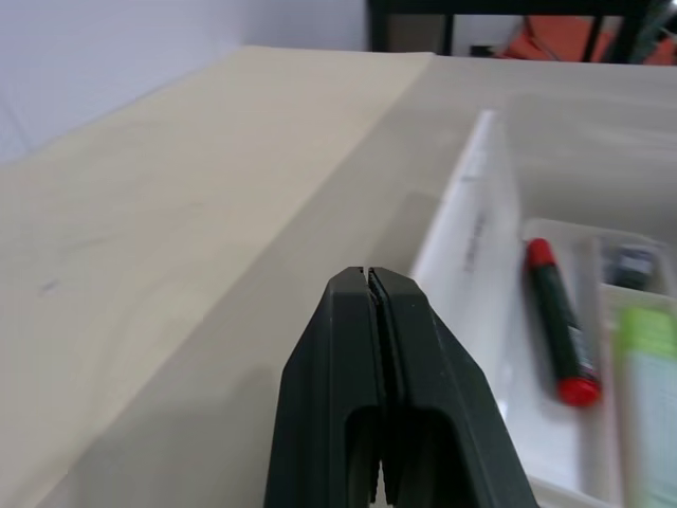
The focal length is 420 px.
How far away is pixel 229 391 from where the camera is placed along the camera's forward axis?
19.4cm

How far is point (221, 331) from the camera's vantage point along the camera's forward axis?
223 millimetres

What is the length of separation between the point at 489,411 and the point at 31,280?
305 millimetres

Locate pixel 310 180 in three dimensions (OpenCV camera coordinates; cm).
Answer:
(-2.3, -6.2, 34.4)

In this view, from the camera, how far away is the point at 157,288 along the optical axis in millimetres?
254

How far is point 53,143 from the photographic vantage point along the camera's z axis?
17.71 inches

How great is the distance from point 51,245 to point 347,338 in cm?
31.7

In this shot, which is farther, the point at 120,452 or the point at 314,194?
the point at 314,194

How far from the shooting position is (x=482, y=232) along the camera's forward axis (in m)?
0.18

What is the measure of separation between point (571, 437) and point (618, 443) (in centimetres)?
1.6

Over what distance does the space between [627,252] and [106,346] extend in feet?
0.96

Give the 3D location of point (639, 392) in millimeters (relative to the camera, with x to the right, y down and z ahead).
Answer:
(123, 56, 168)

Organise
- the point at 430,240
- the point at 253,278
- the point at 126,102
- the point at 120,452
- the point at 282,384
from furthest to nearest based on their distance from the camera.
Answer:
the point at 126,102
the point at 253,278
the point at 120,452
the point at 430,240
the point at 282,384

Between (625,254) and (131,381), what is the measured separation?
27.3 centimetres

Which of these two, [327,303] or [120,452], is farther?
[120,452]

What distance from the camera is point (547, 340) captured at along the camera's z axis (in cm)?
19.7

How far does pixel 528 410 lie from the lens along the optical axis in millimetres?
181

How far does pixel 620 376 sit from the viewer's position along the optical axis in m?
0.18

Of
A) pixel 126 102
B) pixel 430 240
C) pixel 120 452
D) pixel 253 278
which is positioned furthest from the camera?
pixel 126 102

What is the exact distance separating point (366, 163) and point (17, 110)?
1.225 feet

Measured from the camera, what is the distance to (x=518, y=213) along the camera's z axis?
256mm

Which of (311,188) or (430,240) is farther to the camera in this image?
(311,188)

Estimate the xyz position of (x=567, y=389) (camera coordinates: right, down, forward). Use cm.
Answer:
(9.8, 5.8, 17.7)
